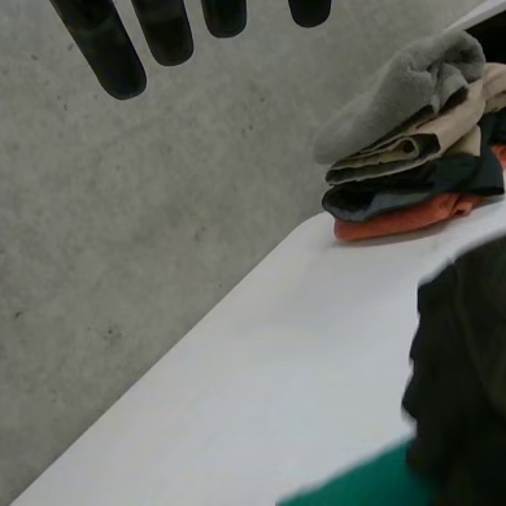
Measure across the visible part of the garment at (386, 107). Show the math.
True size: about 24.5 cm
Edge pixels: (319, 162), (472, 37)
Size in the image = sqrt((472 - 319)^2 + (162 - 37)^2) = 198 px
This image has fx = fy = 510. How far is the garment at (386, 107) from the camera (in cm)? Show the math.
Depth = focal length * true size / size in the image = 510 * 24.5 / 198 = 63.1 cm
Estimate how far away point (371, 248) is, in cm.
69.0
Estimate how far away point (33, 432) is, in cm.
59.2
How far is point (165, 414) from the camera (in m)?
0.56
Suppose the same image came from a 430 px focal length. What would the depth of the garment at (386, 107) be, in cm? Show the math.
Depth = focal length * true size / size in the image = 430 * 24.5 / 198 = 53.2 cm
